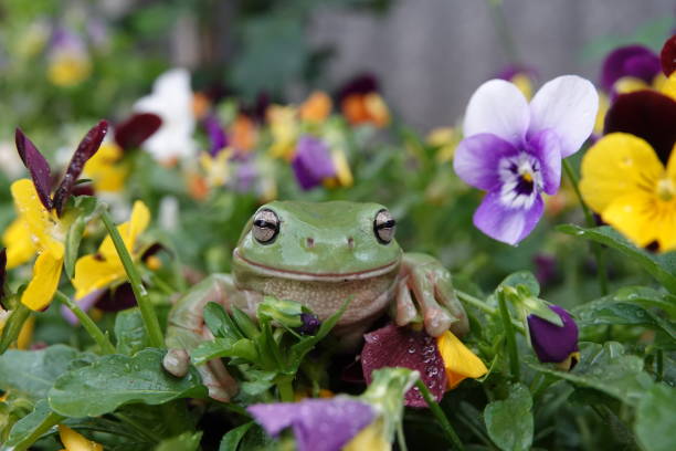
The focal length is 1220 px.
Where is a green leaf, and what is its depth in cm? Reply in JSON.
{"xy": [120, 385], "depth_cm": 26.7}
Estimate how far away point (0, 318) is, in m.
0.276
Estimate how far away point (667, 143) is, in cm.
27.4
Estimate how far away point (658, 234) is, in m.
0.267
